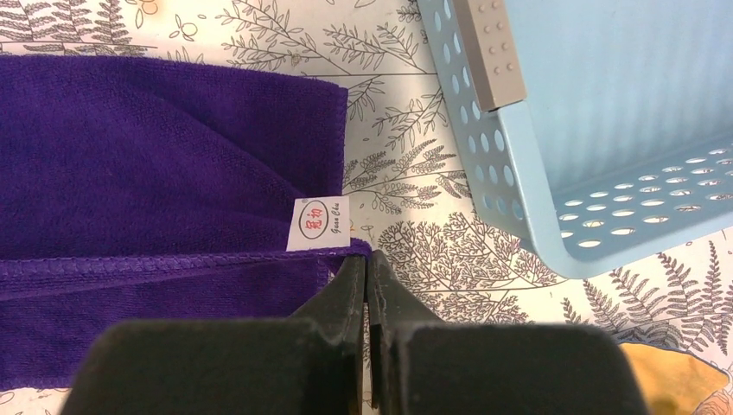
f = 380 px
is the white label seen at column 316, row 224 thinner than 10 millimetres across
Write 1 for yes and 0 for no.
0
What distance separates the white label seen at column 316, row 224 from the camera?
Roughly 14.5 centimetres.
